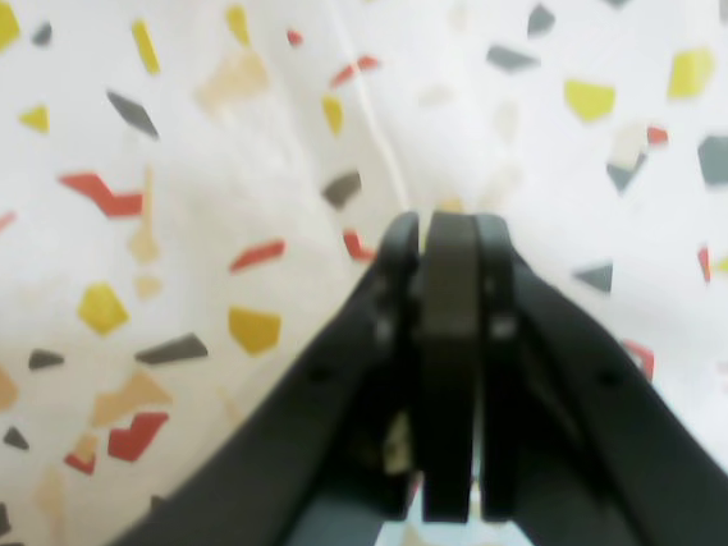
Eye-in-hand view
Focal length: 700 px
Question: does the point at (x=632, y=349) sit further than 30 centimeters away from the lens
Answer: no

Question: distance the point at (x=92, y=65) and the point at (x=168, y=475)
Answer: The distance is about 9.9 centimeters.

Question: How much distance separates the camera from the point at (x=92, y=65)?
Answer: The depth is 18.0 centimeters.

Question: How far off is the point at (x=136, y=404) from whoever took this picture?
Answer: Looks like 17.7 centimeters.

